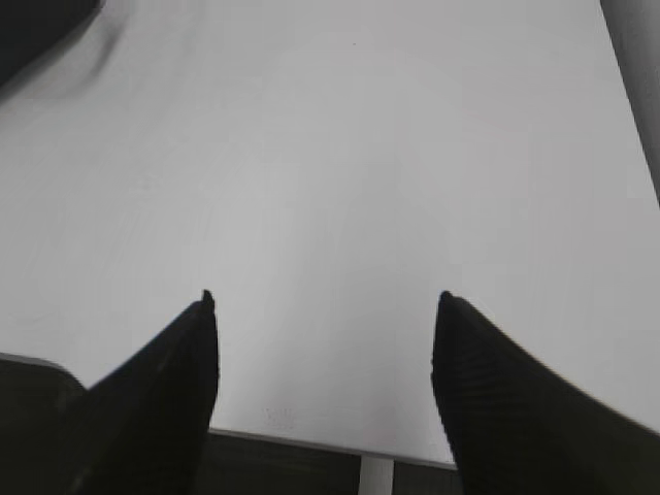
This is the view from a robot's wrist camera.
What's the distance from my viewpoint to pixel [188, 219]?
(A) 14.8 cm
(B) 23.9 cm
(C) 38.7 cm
C
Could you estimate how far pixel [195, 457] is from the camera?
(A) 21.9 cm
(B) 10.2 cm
B
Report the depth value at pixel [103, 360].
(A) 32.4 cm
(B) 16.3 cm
A
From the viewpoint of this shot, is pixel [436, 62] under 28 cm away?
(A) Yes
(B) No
B
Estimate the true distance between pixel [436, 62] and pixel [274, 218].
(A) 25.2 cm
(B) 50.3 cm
A
